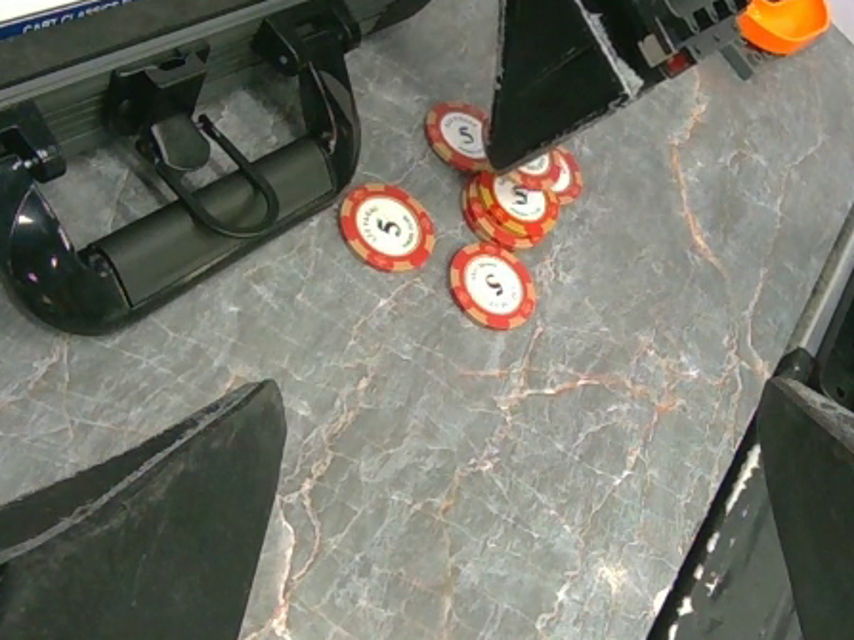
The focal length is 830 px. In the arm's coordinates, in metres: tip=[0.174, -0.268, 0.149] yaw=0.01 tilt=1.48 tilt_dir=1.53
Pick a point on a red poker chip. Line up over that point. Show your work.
Red poker chip: at (384, 220)
Where the gripper would land: (293, 583)
Gap right in the picture: about 0.012 m
Gap up in the picture: about 0.141 m
Picture right, in the arm's axes = (cos(yaw), sin(yaw)) = (cos(0.01), sin(0.01)) = (1.000, 0.010)
Picture up, in the arm's axes = (-sin(yaw), cos(yaw)) = (-0.010, 1.000)
Move = gap right * picture right + gap up * picture up = 0.012 * (1.000, 0.010) + 0.141 * (-0.010, 1.000) = (0.011, 0.141) m
Target = tip + move = (0.174, -0.268) + (0.011, 0.141) = (0.185, -0.127) m
Distance to move = sqrt(0.011^2 + 0.141^2) = 0.141 m
Lined up before the move (within 0.02 m)? 0.141 >= 0.02, so no
